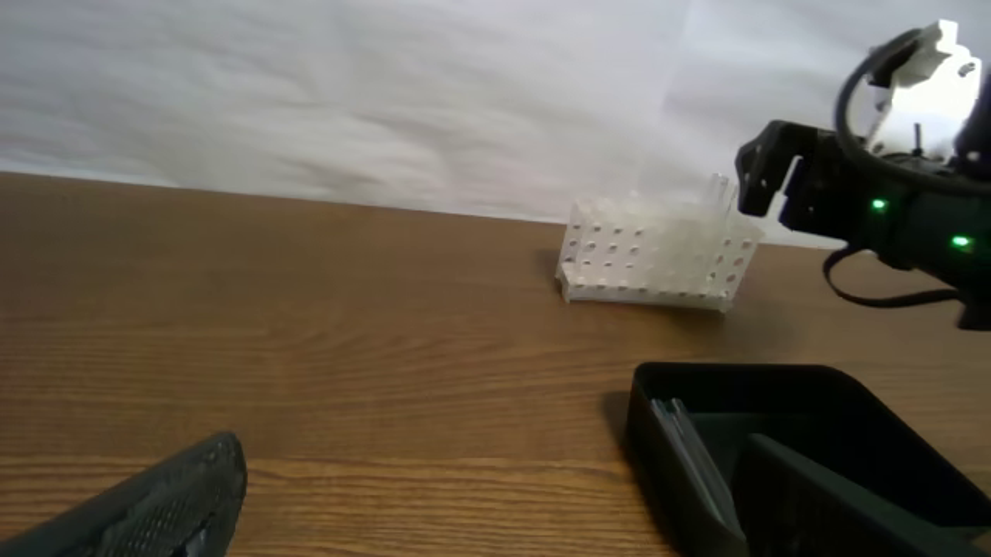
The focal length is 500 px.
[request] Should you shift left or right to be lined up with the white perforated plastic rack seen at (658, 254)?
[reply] I'm going with right.
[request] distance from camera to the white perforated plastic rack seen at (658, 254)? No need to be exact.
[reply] About 489 millimetres from the camera.
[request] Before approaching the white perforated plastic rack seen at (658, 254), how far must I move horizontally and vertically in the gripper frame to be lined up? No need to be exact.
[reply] Shift 145 millimetres to the right and 123 millimetres down.
